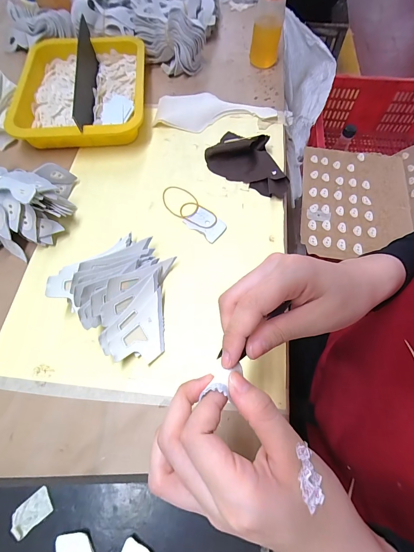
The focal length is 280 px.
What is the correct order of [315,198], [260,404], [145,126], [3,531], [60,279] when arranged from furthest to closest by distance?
[315,198]
[145,126]
[60,279]
[3,531]
[260,404]

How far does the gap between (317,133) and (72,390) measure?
1.12 m

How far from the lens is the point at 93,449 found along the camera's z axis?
270 mm

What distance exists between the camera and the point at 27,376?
11.77 inches

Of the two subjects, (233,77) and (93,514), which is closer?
(93,514)

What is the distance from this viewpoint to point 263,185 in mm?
403

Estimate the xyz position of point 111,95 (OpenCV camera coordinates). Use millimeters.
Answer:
(-155, -291, 461)

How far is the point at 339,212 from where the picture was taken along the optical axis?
640 mm

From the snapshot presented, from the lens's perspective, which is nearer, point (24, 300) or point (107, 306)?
point (107, 306)

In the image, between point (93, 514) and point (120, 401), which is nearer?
point (93, 514)

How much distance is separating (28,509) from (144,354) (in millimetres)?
150

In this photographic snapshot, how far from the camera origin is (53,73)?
51.2 cm

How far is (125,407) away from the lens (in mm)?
286

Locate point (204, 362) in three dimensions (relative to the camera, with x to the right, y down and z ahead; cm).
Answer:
(-0.3, 9.4, 30.9)

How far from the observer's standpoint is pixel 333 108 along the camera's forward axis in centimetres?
95.7

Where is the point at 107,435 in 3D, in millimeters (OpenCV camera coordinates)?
(-96, 154, 276)

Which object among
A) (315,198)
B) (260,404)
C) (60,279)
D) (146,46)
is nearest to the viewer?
(260,404)

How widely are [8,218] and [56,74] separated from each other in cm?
34.2

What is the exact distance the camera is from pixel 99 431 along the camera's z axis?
0.28 metres

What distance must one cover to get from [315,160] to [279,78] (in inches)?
9.54

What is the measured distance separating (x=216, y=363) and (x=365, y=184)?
598 millimetres

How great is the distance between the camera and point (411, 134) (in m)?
0.98

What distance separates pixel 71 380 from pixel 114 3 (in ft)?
2.29
